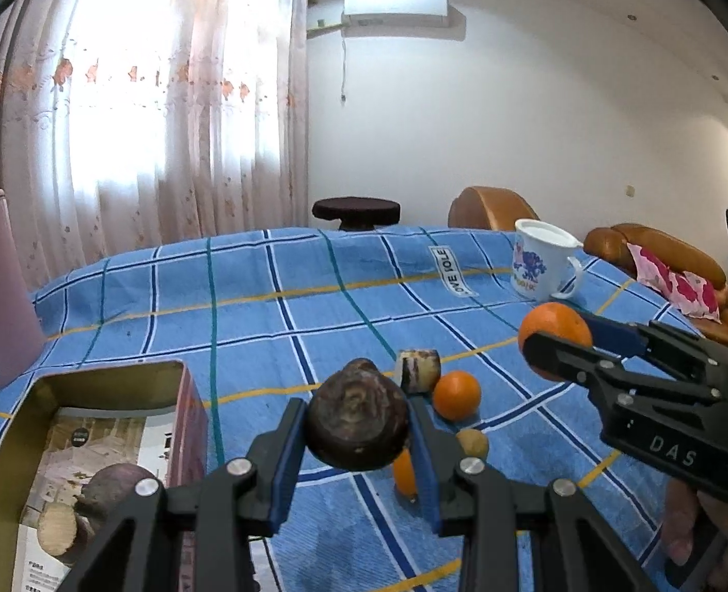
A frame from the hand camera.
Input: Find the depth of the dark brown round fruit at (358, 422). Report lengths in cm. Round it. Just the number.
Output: 10
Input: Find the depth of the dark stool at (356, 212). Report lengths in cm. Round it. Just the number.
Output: 201
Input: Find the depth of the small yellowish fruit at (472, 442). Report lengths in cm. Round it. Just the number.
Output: 16
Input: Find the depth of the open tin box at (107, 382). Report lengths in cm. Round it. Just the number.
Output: 17
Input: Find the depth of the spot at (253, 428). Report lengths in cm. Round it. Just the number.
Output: 19
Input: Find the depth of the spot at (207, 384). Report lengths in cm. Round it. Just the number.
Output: 22
